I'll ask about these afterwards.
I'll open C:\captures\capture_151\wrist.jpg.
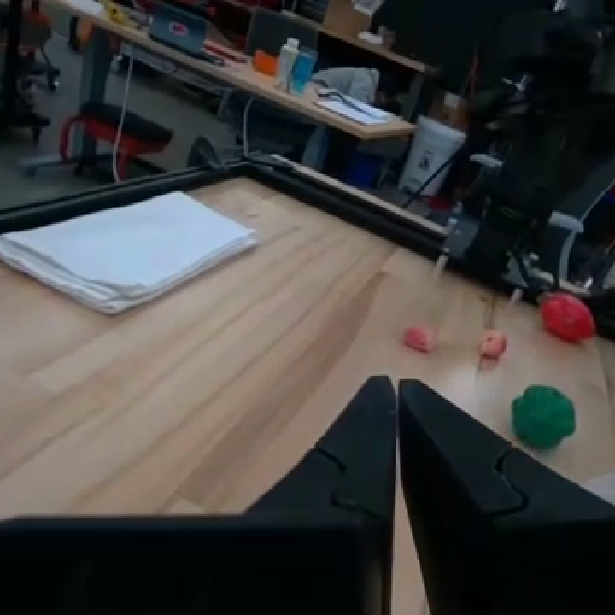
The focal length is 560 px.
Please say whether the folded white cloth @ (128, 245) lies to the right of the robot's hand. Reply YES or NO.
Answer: NO
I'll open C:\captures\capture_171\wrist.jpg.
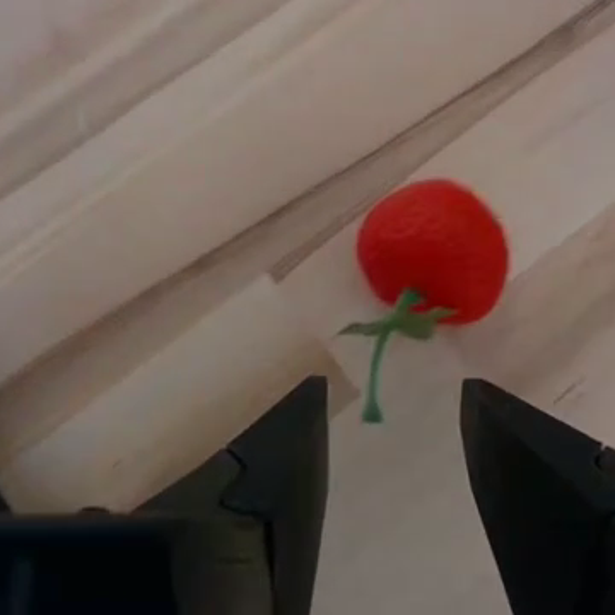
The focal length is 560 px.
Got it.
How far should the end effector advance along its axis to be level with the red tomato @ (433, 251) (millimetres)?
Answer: about 37 mm
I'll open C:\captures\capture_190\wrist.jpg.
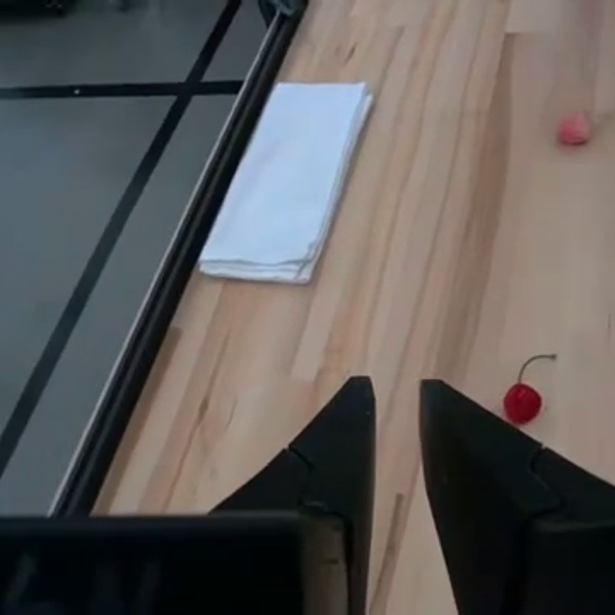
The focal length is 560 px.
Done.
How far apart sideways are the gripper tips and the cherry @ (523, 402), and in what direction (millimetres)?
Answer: 113 mm right
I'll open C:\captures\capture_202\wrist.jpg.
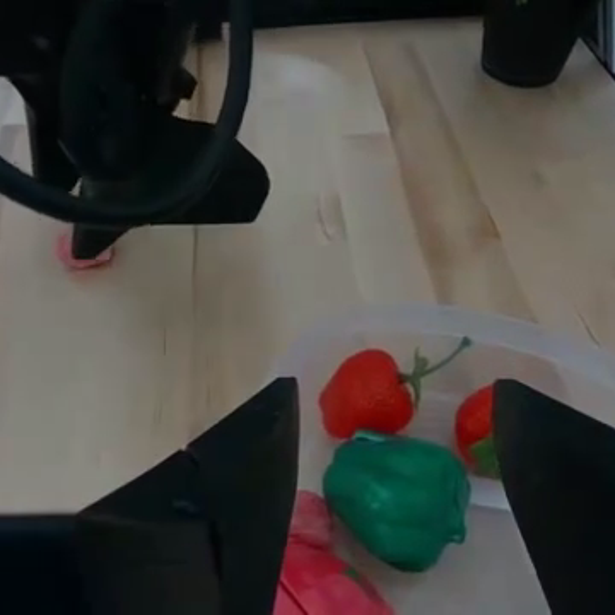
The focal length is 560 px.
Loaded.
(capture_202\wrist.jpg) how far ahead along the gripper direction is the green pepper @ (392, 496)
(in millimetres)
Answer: about 65 mm
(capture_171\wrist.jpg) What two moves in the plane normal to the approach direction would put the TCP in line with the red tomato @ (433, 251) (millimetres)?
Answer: 11 mm right / 23 mm up
